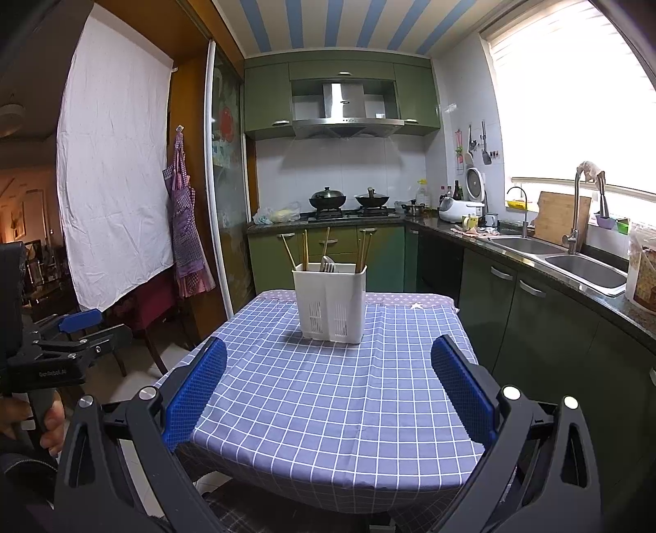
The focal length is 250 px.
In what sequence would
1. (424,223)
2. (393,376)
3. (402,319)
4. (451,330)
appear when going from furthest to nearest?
(424,223), (402,319), (451,330), (393,376)

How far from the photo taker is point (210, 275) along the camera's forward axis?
146.6 centimetres

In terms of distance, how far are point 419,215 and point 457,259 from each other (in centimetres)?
100.4

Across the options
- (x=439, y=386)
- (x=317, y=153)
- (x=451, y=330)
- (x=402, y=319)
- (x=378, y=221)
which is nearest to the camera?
(x=439, y=386)

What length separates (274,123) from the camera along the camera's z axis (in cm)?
183.2

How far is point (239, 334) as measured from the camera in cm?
57.4

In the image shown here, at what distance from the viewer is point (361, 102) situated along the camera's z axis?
1.883 meters

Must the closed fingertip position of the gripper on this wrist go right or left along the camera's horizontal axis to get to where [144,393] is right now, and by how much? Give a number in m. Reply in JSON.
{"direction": "left", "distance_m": 0.064}

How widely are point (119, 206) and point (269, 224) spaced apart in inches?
52.90

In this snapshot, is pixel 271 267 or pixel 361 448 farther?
pixel 271 267

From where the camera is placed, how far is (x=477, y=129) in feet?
4.843

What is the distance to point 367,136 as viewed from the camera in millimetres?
2244

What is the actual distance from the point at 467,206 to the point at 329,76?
61.80 inches

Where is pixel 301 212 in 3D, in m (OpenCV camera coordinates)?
(-0.233, -0.571, 2.422)

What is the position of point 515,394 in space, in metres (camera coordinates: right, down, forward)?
(0.066, 0.043, 0.061)

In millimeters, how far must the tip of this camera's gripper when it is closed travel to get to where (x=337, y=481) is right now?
233

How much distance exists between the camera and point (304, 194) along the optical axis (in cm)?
238.6

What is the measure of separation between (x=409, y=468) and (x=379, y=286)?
194.5cm

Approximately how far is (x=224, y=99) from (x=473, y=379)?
2027 mm

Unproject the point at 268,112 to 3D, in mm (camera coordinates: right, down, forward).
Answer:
(-480, -1336, 1804)

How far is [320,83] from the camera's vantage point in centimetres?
183.2

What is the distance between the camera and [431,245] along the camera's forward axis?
149.8 cm

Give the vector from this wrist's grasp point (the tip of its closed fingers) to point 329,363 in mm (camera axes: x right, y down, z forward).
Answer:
(7, 139, 329)

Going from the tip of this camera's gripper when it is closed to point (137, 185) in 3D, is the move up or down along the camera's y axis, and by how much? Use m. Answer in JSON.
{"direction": "up", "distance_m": 0.471}

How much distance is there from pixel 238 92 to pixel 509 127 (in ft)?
6.975

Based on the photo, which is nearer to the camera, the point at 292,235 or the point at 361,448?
the point at 361,448

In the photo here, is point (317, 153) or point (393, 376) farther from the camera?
point (317, 153)
